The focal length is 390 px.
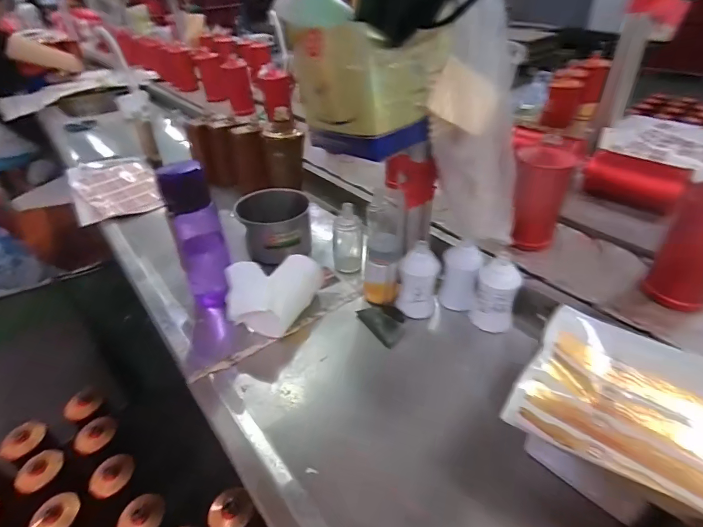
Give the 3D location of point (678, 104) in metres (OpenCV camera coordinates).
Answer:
(1.621, -0.792, 1.955)

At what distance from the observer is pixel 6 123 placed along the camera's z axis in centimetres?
172.0

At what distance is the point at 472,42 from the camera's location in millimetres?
425

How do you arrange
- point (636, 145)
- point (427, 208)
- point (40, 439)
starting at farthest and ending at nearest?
point (636, 145) → point (40, 439) → point (427, 208)

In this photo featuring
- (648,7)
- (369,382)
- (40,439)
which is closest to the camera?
(369,382)

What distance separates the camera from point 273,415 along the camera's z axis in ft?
1.581

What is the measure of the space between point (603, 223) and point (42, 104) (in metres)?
2.150

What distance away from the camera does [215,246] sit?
594mm

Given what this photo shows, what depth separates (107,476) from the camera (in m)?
0.826

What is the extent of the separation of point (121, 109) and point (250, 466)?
1.541 m

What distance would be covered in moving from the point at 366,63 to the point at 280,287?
0.332 meters

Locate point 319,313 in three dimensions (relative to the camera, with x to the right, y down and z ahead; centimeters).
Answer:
(-5.1, 8.0, 62.6)

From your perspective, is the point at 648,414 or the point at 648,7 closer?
the point at 648,414

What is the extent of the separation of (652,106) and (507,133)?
6.962 feet

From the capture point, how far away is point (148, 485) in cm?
89.8

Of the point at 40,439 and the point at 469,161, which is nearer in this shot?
the point at 469,161

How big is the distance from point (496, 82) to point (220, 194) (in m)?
0.626

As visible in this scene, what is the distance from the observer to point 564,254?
26.57 inches

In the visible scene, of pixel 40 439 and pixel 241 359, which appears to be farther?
pixel 40 439

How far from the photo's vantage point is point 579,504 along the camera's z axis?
0.410 metres

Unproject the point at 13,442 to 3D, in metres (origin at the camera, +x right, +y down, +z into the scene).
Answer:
(-0.769, 0.408, 0.897)

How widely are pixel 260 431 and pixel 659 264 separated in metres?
0.592

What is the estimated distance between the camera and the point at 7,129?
5.754 ft
